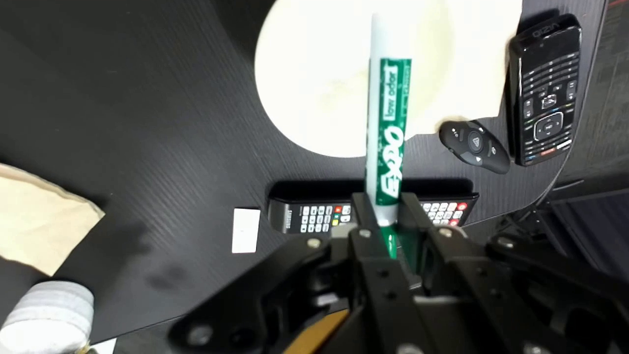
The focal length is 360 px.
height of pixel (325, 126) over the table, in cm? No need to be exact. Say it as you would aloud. four centimetres
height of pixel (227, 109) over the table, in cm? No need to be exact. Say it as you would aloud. zero centimetres
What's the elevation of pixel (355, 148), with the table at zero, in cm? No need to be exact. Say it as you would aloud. five centimetres
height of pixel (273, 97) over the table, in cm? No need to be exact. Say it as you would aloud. five centimetres
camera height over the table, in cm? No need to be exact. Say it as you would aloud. twenty-six centimetres
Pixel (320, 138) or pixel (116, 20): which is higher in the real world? pixel (320, 138)
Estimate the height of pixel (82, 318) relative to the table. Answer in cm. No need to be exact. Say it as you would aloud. four centimetres
